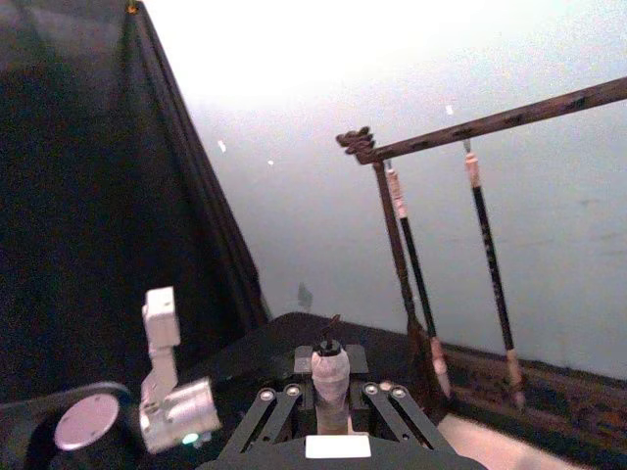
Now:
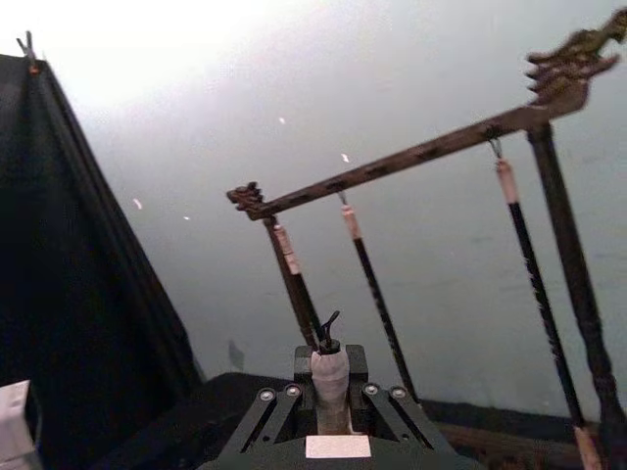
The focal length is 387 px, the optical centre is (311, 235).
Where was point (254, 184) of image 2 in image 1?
[367, 129]
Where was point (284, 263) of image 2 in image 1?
[390, 208]
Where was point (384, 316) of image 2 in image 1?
[492, 264]
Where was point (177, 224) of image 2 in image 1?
[260, 168]
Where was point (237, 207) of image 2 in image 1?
[346, 150]
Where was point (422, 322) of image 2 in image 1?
[507, 280]
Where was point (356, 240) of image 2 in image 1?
[475, 188]
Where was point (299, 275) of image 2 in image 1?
[405, 219]
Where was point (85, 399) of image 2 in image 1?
hidden
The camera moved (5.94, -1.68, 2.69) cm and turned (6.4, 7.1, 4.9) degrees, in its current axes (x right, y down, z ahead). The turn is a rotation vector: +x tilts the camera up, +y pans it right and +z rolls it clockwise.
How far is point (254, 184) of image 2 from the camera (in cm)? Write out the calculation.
Same point in image 1: (367, 129)
Lens distortion: small
With the camera's turn undone = (367, 129) rotated by (-6.4, -7.1, -4.9) degrees = (311, 173)
Disparity in x = 311 - 254 = 57 px
Pixels from centre = 311 - 311 = 0 px
Depth = (focal length * move right - pixels from centre * move ahead) / disparity = (387 * 5.94 - 0 * 2.69) / 57 = (2298.78 - 0) / 57 = 2298.78 / 57 = 40.3 cm
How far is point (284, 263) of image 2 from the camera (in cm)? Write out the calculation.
Same point in image 1: (390, 208)
Lens distortion: small
With the camera's turn undone = (390, 208) rotated by (-6.4, -7.1, -4.9) degrees = (340, 247)
Disparity in x = 340 - 284 = 56 px
Pixels from centre = 340 - 311 = 29 px
Depth = (focal length * move right - pixels from centre * move ahead) / disparity = (387 * 5.94 - 29 * 2.69) / 56 = (2298.78 - 78.01) / 56 = 2220.77 / 56 = 39.7 cm
